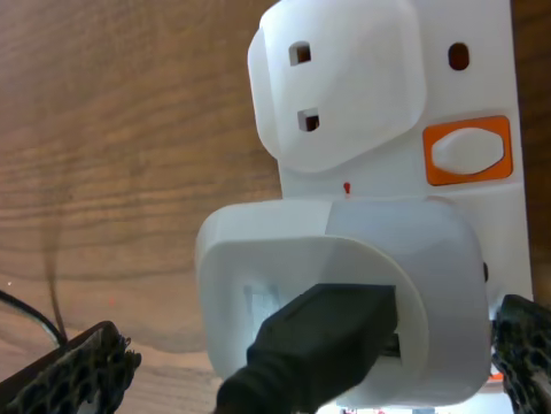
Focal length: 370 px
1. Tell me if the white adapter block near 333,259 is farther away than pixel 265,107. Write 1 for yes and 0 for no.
0
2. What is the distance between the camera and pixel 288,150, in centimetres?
10.7 centimetres
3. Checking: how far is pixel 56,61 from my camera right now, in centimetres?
18.3 centimetres
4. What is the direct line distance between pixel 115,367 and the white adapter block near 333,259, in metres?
0.058 metres
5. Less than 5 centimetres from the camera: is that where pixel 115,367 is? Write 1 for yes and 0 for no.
0
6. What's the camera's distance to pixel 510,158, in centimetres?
8.9 centimetres
